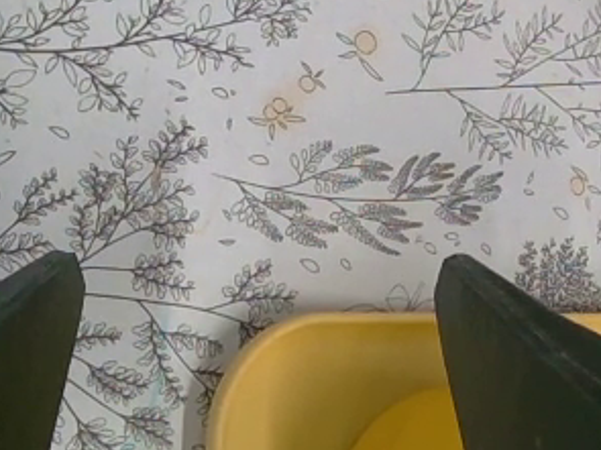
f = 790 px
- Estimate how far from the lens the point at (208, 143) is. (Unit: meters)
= 0.234
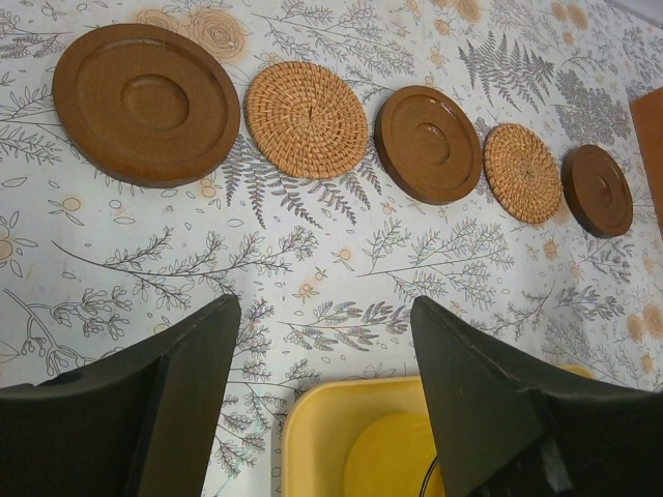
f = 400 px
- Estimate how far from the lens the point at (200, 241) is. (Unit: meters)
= 0.256
